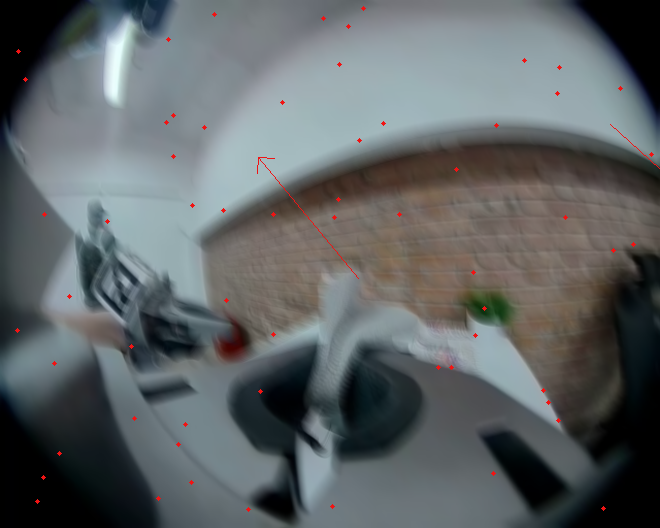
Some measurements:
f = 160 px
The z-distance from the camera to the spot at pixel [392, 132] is 15.8 in.
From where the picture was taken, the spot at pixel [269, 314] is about 41.4 in away.
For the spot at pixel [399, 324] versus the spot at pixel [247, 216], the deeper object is the spot at pixel [247, 216].
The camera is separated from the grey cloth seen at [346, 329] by 3.6 in.
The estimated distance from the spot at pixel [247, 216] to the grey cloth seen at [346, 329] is 52.2 in.
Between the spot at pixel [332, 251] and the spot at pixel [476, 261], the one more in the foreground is the spot at pixel [476, 261].
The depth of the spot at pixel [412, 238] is 20.9 in.
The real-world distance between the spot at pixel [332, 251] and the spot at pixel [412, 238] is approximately 13.8 in.
